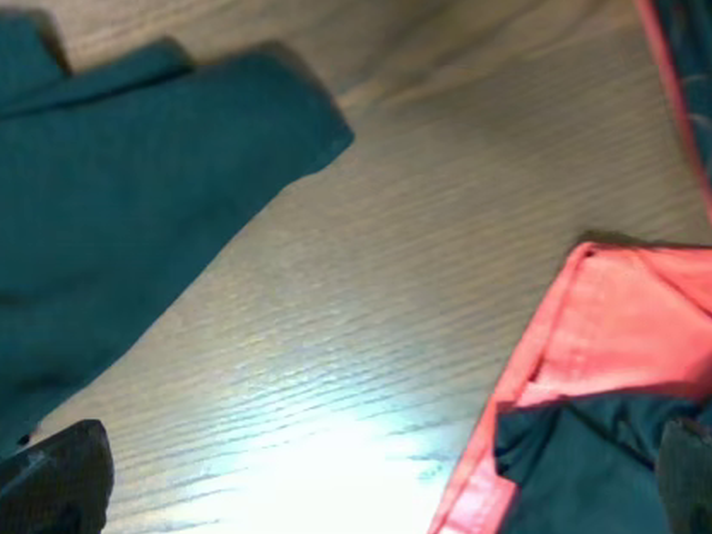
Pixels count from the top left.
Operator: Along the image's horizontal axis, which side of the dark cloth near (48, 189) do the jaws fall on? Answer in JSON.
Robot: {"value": "right"}
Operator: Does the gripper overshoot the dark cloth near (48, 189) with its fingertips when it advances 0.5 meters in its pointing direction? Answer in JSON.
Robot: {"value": true}
